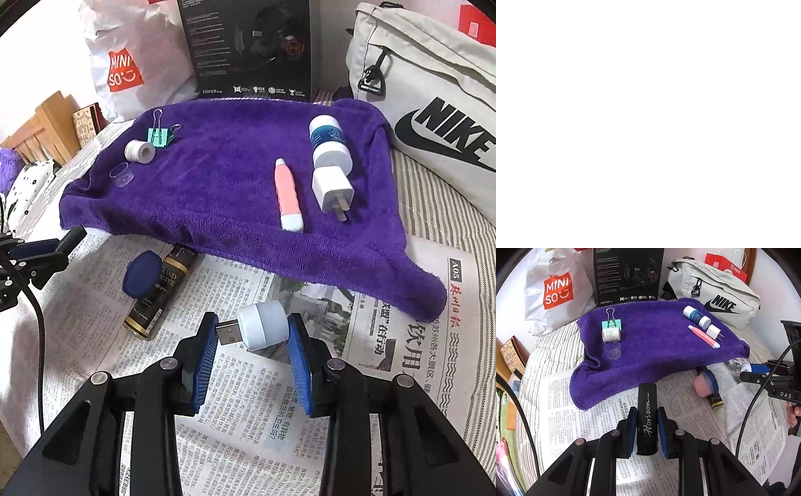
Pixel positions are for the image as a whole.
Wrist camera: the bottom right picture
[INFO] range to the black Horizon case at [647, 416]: 11.4 centimetres
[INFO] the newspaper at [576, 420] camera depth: 13.7 centimetres
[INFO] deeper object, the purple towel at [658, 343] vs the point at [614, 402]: The purple towel at [658, 343]
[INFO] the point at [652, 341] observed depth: 21.7 centimetres
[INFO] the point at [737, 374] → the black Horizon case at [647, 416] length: 21.9 centimetres
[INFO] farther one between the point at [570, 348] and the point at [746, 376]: The point at [570, 348]
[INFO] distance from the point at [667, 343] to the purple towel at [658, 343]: 1.9 centimetres
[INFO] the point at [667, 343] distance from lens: 21.8 centimetres
